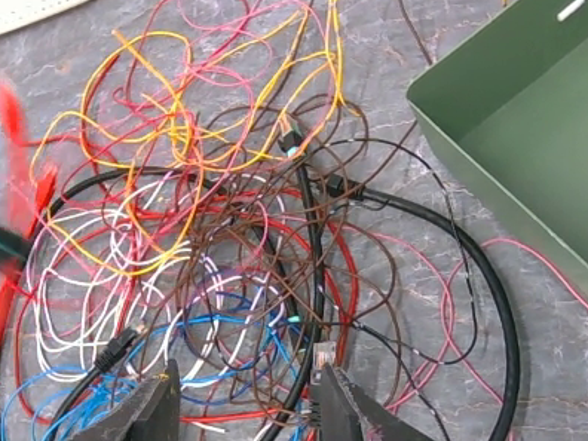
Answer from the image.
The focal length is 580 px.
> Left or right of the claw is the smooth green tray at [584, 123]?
right
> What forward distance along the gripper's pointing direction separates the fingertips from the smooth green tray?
18.2 centimeters
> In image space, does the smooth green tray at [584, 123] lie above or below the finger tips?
above
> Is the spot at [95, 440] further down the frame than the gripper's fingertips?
yes
